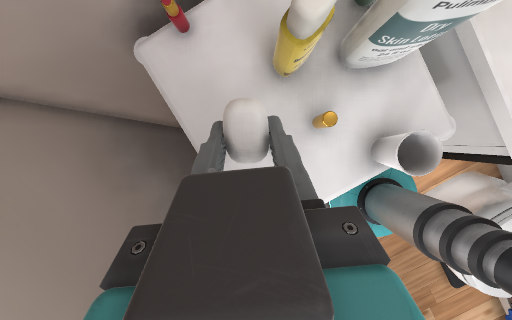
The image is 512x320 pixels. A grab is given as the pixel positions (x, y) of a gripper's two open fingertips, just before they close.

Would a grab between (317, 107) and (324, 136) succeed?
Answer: Yes

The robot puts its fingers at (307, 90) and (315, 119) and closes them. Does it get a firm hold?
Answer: No

